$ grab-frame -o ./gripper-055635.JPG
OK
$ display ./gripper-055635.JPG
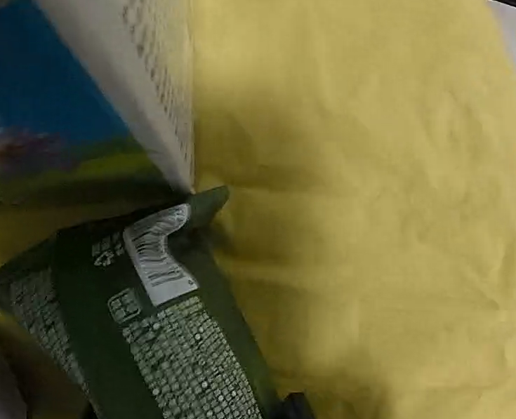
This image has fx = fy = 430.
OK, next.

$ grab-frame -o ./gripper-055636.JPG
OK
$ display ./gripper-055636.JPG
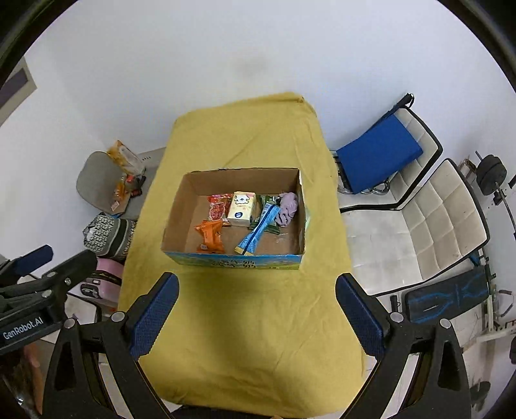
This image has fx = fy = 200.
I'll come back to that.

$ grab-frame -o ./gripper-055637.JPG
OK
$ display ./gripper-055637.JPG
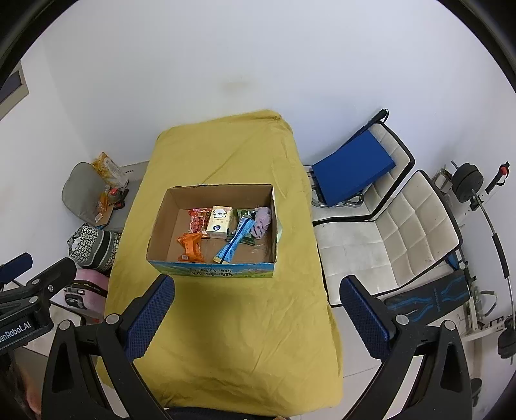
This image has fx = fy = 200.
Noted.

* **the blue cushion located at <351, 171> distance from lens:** 953 mm
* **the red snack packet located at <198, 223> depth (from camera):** 609 mm
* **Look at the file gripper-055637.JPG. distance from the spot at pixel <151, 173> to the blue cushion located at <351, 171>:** 996 mm
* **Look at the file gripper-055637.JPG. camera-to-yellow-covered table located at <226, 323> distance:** 457 mm
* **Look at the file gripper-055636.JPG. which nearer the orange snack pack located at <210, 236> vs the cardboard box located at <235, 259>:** the cardboard box
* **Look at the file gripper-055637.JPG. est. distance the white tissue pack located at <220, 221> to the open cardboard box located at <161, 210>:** 188 mm
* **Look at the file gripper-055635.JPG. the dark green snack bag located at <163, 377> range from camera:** 95 mm
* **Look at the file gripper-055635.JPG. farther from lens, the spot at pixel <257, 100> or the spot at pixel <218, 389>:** the spot at pixel <257, 100>
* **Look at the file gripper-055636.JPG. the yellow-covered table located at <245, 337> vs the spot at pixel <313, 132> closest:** the yellow-covered table located at <245, 337>
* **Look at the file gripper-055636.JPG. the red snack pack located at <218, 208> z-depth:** 582 mm
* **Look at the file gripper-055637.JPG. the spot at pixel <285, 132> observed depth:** 896 mm
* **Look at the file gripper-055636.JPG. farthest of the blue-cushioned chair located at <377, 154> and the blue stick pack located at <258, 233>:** the blue-cushioned chair
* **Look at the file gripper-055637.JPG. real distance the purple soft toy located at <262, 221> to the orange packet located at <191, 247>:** 217 mm
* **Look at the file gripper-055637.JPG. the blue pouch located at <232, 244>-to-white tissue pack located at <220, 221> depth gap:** 93 mm
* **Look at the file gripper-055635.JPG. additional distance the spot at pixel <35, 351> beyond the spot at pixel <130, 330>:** 32 mm
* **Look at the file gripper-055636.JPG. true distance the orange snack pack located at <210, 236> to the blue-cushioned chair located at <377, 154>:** 879 mm
